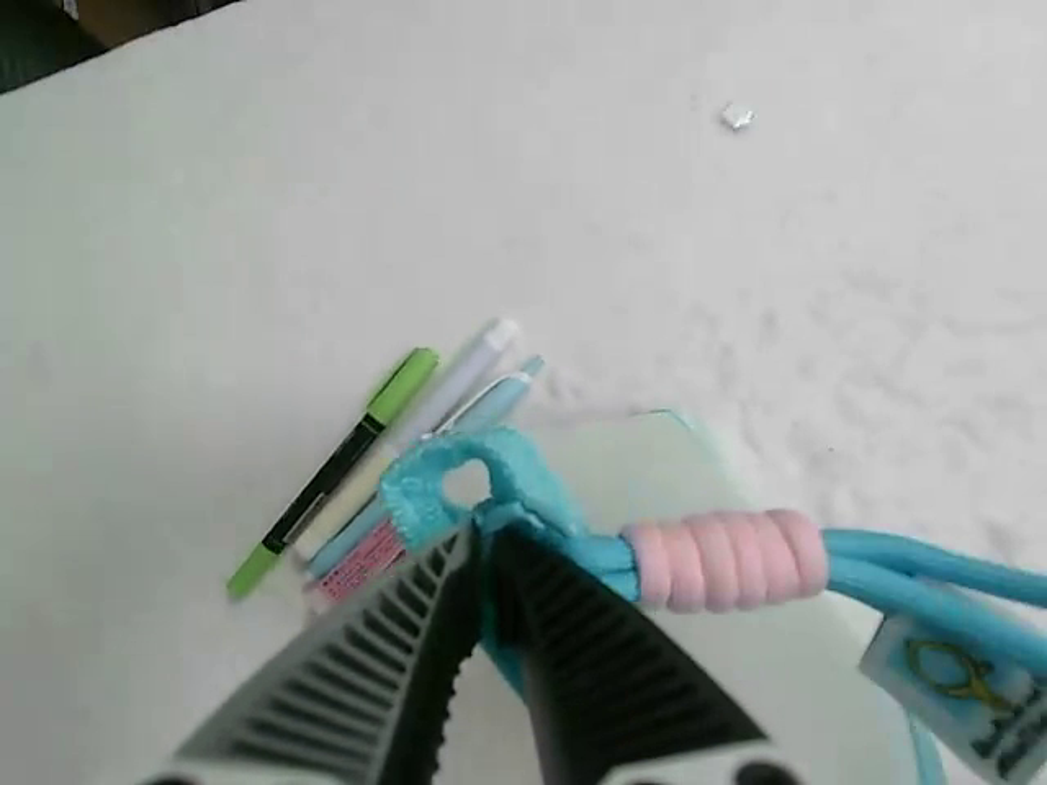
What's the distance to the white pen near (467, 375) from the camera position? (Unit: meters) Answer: About 0.319 meters.
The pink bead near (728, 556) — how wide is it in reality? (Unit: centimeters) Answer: About 1.6 centimeters.
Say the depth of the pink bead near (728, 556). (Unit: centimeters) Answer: About 12.0 centimeters.
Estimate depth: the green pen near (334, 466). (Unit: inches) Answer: About 12.4 inches.
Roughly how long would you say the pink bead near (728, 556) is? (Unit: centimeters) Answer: About 3.1 centimeters.
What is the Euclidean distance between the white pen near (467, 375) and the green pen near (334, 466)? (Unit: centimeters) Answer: About 6.9 centimeters.
